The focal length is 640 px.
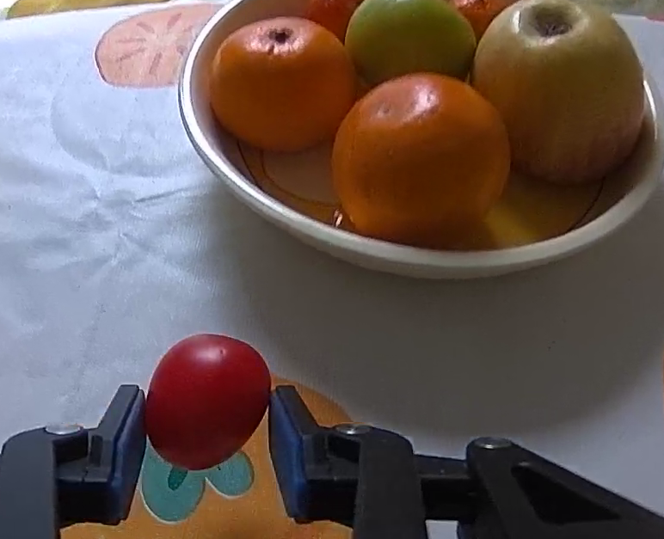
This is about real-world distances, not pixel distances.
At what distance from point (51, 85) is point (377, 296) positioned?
205 millimetres

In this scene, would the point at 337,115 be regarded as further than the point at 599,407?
Yes

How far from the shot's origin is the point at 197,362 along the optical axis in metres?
0.135

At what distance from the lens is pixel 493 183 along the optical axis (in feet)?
0.653

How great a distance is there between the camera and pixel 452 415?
19.6 centimetres

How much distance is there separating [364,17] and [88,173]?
5.28 inches

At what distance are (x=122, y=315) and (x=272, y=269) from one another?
5.6 centimetres

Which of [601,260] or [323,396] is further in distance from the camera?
[601,260]

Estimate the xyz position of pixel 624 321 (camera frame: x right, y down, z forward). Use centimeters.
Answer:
(10.7, 1.9, 21.5)

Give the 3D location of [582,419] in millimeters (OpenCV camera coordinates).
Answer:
(83, 48, 195)

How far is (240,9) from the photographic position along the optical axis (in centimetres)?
27.6

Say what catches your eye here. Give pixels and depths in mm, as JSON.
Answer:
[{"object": "cream bowl", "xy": [417, 254], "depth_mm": 188}, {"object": "yellow apple", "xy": [559, 87], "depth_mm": 208}]

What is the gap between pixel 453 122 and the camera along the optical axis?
7.66 inches

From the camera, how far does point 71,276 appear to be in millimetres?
227

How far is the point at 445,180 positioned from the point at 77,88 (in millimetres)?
201

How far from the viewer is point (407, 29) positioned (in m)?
0.237

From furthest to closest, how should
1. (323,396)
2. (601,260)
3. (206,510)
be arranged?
(601,260) > (323,396) > (206,510)

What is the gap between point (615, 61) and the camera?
0.675 feet
